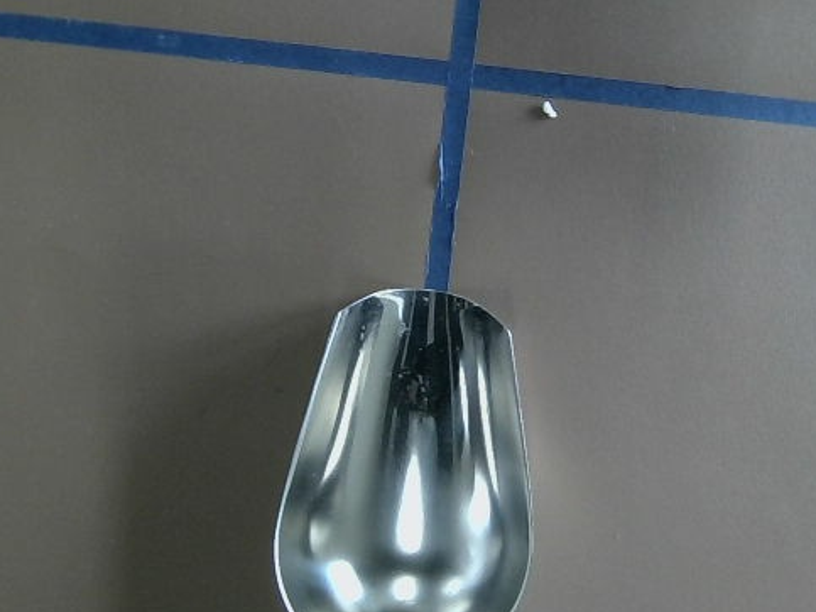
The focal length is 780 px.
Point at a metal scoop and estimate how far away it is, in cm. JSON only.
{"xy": [404, 511], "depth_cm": 30.9}
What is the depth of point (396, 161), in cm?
32.6
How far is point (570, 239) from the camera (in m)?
0.329
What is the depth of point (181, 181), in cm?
32.6
